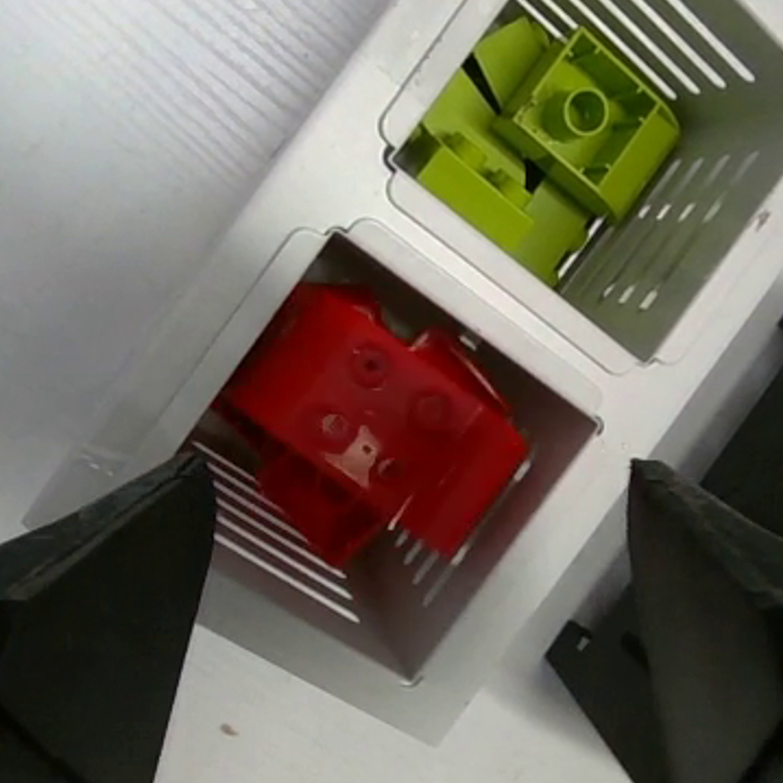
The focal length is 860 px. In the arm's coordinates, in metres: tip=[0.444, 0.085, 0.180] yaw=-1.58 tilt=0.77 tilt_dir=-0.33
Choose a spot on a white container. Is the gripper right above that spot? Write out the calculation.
White container: pixel (690, 25)
Spot straight below the gripper: (300, 352)
Error right in the image ≈ 0.081 m
Error up in the image ≈ 0.092 m
Image right, in the arm's axes = (cos(yaw), sin(yaw)) = (cos(-1.58), sin(-1.58)) = (-0.009, -1.000)
Image up, in the arm's axes = (-sin(yaw), cos(yaw)) = (1.000, -0.009)
Move = error right * image right + error up * image up = 0.081 * (-0.009, -1.000) + 0.092 * (1.000, -0.009) = (0.091, -0.082) m
New position = tip + move = (0.444, 0.085) + (0.091, -0.082) = (0.535, 0.003) m
Distance to move = sqrt(0.091^2 + (-0.082)^2) = 0.122 m
Lined up (within 0.02 m)? 0.122 >= 0.02, so no
